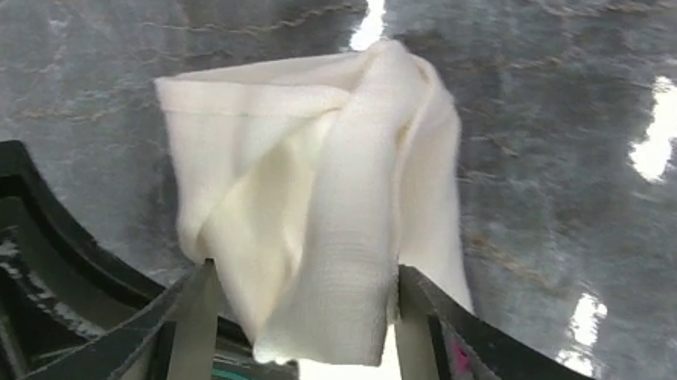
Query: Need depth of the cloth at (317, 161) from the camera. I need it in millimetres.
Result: 166 mm
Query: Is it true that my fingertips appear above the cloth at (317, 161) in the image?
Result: no
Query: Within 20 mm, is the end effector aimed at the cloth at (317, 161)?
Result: yes
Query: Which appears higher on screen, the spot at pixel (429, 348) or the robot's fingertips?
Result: the robot's fingertips
